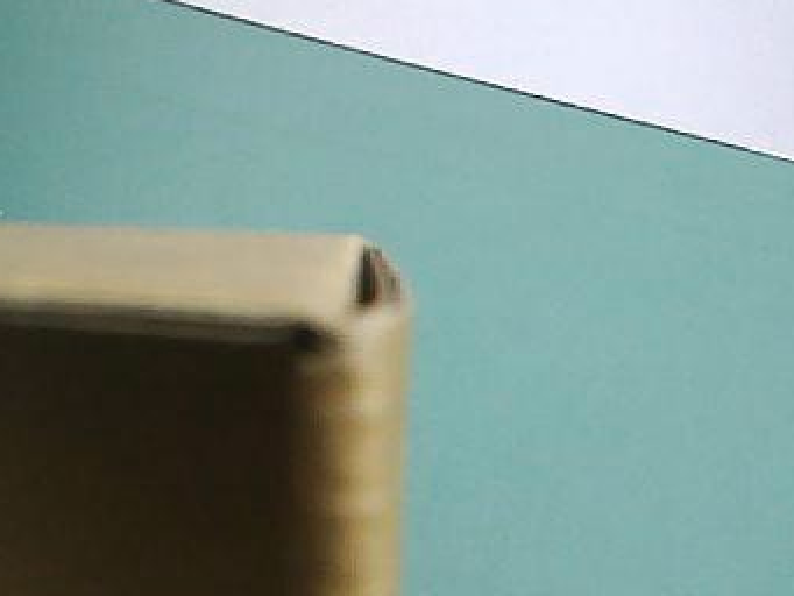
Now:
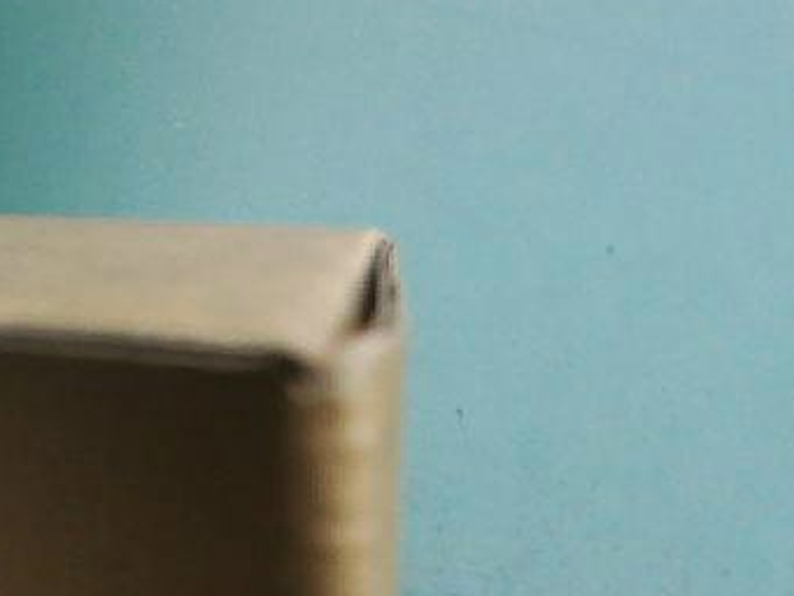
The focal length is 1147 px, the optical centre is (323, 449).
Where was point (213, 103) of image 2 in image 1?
[3, 195]
